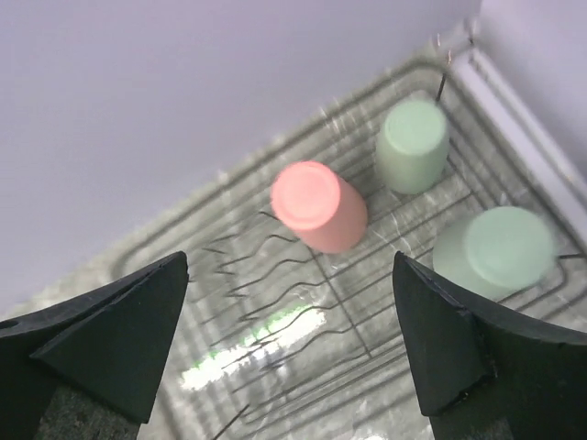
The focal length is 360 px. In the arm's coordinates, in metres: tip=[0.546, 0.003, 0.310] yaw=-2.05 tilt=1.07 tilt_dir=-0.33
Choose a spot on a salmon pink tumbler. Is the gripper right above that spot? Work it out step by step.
Salmon pink tumbler: at (315, 202)
Going straight down, the gripper lands at: (366, 274)
Error right in the image ~ -0.026 m
Error up in the image ~ 0.059 m
Image right, in the arm's axes = (cos(yaw), sin(yaw)) = (cos(-2.05), sin(-2.05)) = (-0.461, -0.887)
Image up, in the arm's axes = (-sin(yaw), cos(yaw)) = (0.887, -0.461)
Move = error right * image right + error up * image up = -0.026 * (-0.461, -0.887) + 0.059 * (0.887, -0.461) = (0.064, -0.004) m
Target = tip + move = (0.546, 0.003) + (0.064, -0.004) = (0.610, -0.001) m
Distance to move = sqrt(0.064**2 + (-0.004)**2) = 0.064 m
Lined up (within 0.02 m)? 0.064 >= 0.02, so no
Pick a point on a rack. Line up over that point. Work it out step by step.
Rack: at (288, 343)
Going straight down, the gripper lands at: (366, 274)
Error right in the image ~ -0.098 m
Error up in the image ~ -0.084 m
Image right, in the arm's axes = (cos(yaw), sin(yaw)) = (cos(-2.05), sin(-2.05)) = (-0.461, -0.887)
Image up, in the arm's axes = (-sin(yaw), cos(yaw)) = (0.887, -0.461)
Move = error right * image right + error up * image up = -0.098 * (-0.461, -0.887) + (-0.084) * (0.887, -0.461) = (-0.029, 0.126) m
Target = tip + move = (0.546, 0.003) + (-0.029, 0.126) = (0.517, 0.129) m
Distance to move = sqrt((-0.029)**2 + 0.126**2) = 0.129 m
Lined up to begin with (within 0.02 m)? 0.129 >= 0.02, so no
